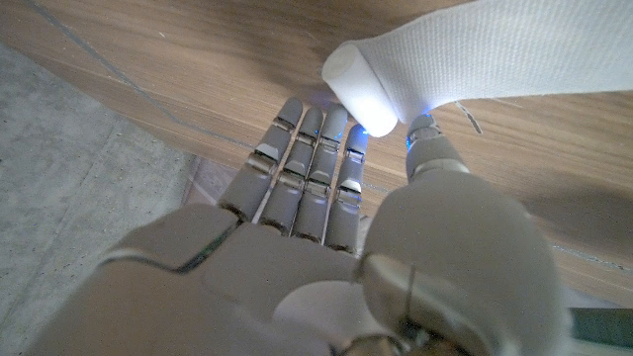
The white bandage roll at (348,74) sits 0.116 meters from the camera.
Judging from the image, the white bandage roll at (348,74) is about 0.056 meters long.
